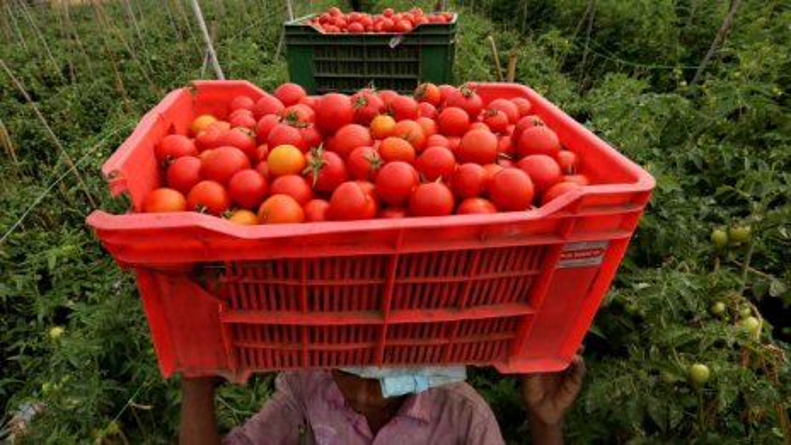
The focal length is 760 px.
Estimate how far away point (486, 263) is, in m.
0.751
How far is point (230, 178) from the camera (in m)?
0.858
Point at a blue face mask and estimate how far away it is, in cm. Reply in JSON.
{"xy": [409, 377], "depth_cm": 82.7}
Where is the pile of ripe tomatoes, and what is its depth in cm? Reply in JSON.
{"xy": [363, 156], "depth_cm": 86.4}
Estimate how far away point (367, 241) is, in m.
0.712
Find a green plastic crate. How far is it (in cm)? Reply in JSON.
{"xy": [369, 58], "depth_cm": 183.0}
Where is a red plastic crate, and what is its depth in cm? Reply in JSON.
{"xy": [369, 266], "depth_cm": 73.7}
